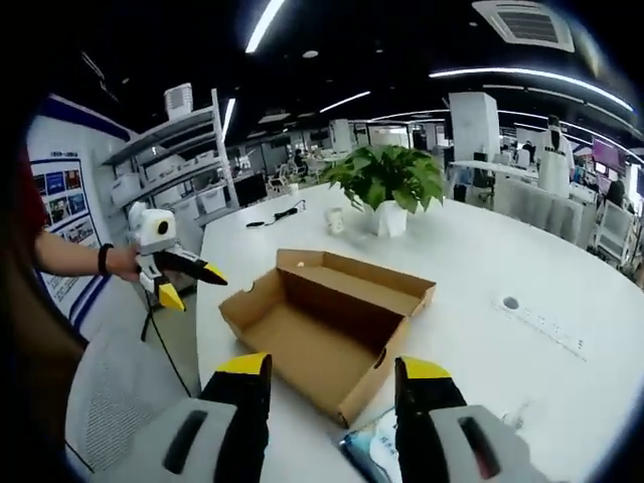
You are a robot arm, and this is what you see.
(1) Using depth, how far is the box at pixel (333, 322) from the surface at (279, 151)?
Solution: 668.6 centimeters
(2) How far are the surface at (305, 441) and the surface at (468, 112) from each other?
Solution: 614.4 centimeters
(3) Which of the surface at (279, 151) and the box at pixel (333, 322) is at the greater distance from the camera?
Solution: The surface at (279, 151)
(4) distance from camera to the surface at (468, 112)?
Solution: 349.6 centimeters
